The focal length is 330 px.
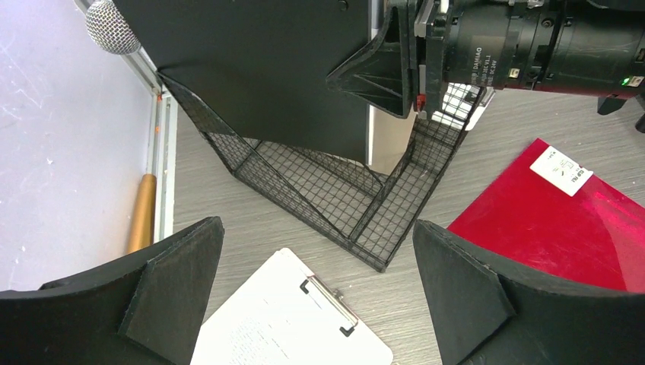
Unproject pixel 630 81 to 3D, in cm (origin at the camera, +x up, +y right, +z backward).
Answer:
(5.4, 16.4, -17.4)

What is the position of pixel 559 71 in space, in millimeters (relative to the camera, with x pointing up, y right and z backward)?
(63, 134, -184)

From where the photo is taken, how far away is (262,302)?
471mm

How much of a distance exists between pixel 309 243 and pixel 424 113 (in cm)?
31.6

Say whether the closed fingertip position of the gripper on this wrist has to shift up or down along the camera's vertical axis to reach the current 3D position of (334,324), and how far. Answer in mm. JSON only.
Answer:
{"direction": "down", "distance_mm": 174}

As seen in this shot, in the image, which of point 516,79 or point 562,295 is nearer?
point 562,295

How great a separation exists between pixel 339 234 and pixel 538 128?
38.5cm

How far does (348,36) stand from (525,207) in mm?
413

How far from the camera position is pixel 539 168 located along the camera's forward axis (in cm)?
51.4

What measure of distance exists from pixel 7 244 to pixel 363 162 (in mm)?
397

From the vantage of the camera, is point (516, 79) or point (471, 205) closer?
point (516, 79)

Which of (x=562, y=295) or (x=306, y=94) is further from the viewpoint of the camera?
(x=306, y=94)

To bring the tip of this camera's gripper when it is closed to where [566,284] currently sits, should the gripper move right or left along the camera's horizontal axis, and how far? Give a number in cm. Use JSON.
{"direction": "right", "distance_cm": 5.7}

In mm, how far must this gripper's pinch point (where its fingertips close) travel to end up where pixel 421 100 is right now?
142

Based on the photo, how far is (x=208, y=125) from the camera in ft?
1.46

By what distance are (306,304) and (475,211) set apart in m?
0.29

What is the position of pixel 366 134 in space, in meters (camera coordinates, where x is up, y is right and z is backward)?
(0.049, 0.045, -0.333)

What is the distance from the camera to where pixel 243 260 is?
505 millimetres

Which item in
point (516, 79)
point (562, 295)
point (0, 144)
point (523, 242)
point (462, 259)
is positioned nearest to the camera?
point (562, 295)

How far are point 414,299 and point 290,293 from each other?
177mm

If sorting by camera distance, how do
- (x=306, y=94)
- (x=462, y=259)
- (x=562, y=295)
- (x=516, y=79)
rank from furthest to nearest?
(x=306, y=94) → (x=516, y=79) → (x=462, y=259) → (x=562, y=295)

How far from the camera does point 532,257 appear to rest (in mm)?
465

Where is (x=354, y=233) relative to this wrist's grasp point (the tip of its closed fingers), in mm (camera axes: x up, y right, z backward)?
(-58, 53, -357)

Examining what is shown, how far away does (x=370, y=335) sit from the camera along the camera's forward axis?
0.44 m

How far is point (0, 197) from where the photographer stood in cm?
35.1

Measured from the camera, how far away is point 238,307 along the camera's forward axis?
472 millimetres

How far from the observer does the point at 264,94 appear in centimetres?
34.0
